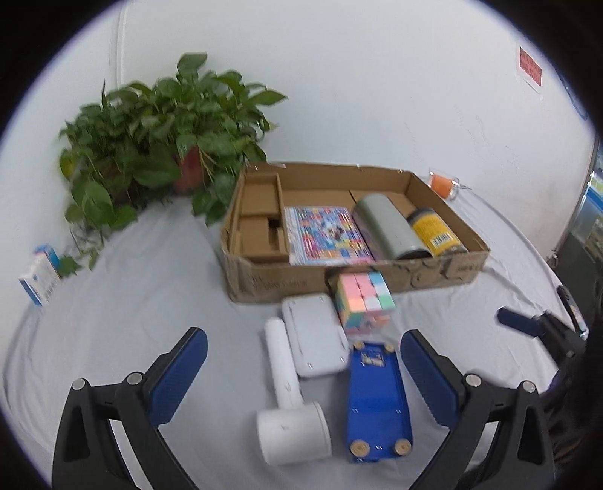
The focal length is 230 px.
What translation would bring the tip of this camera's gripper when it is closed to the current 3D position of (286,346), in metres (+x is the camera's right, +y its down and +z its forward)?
(-0.017, 0.054, 0.090)

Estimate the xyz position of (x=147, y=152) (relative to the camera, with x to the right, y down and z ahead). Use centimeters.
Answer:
(-32.1, -21.6, 36.0)

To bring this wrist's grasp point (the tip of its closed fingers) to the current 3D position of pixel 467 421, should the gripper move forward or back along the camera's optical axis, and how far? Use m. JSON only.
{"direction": "back", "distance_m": 0.089}

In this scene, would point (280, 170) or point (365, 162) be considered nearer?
point (280, 170)

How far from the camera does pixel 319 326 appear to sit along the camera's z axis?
9.56 inches

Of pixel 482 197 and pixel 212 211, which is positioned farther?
pixel 482 197

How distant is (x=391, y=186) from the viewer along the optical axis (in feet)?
1.826

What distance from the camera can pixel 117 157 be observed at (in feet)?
1.075

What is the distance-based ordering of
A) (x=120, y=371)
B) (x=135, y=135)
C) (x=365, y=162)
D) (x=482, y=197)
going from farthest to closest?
1. (x=482, y=197)
2. (x=365, y=162)
3. (x=135, y=135)
4. (x=120, y=371)

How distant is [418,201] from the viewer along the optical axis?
521 mm

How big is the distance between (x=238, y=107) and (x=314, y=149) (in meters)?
0.279

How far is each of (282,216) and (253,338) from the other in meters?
0.175

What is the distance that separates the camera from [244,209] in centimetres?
37.3

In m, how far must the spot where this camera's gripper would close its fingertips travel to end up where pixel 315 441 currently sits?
0.102

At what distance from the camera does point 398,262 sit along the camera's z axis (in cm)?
26.2

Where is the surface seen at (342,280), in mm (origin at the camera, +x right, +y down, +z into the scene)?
(43, 26, 256)

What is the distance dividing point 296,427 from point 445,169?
89.8 cm

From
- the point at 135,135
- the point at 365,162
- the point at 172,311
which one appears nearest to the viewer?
the point at 172,311

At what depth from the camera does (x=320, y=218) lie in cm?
38.4

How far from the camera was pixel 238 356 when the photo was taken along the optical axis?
23.5cm

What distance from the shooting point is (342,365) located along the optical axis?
20.9 cm

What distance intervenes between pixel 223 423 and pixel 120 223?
0.448m

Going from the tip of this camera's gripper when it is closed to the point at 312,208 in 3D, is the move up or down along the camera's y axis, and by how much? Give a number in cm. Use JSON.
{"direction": "up", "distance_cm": 12.3}

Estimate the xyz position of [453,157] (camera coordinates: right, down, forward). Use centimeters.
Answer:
(55.6, -37.2, 66.8)

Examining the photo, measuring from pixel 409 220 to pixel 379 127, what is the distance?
41.5 centimetres

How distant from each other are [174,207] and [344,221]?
0.385 meters

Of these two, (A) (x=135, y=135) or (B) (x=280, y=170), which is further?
(B) (x=280, y=170)
